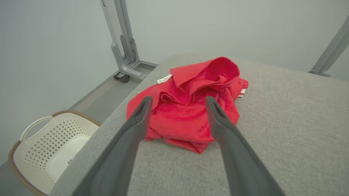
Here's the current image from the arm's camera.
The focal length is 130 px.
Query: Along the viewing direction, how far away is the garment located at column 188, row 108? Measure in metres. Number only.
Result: 0.172
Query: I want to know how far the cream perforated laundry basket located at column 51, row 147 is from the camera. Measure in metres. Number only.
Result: 0.475
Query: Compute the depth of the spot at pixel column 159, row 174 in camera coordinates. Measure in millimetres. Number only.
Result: 158
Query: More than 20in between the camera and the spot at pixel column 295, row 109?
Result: No
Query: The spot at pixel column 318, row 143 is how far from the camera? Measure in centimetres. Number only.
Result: 17.2
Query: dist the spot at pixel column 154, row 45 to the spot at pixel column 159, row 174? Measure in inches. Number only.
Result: 26.9
